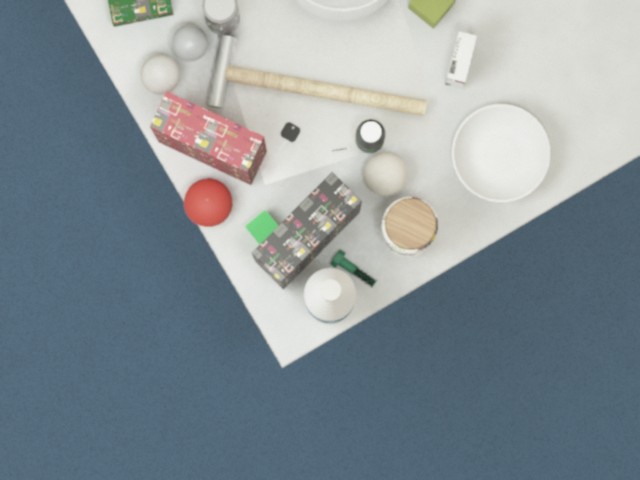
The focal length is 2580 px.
<question>Find the depth of the bottle @ (x=370, y=136). [m] No need to be exact.</question>
<answer>3.9m</answer>
<question>What is the distance between the bottle @ (x=370, y=136) and the spot at (x=619, y=251), measured point to point? [m] No need to be exact.</question>
<answer>0.9m</answer>
<question>If I'm looking through this camera, how far away is the ball @ (x=160, y=74)? [m] No need to be exact.</question>
<answer>3.9m</answer>
